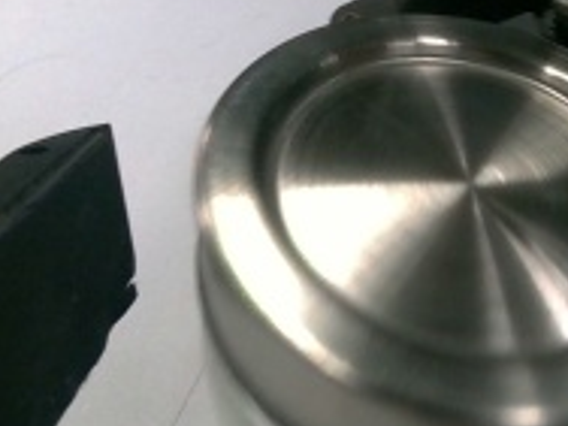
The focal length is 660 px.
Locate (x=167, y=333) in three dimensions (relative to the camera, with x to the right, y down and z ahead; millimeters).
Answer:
(-41, 44, 250)

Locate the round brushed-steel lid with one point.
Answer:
(466, 219)

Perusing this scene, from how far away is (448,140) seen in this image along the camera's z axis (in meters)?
0.077

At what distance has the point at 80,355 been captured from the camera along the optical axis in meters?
0.083

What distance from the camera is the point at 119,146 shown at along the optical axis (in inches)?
12.42

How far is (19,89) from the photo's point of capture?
1.134 ft

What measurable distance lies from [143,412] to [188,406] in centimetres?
1.5

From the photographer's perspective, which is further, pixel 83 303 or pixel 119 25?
pixel 119 25

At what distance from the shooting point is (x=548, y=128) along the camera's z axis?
0.079 metres

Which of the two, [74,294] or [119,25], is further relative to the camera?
[119,25]

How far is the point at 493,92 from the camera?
0.082 m

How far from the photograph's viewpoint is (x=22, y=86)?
0.346m

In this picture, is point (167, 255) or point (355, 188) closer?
point (355, 188)

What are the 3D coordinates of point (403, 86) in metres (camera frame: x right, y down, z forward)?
(0.015, -0.016, 0.083)

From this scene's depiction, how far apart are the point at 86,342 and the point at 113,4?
1.116ft

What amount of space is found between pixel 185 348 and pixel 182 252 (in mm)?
44

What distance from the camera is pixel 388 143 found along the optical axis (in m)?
0.077
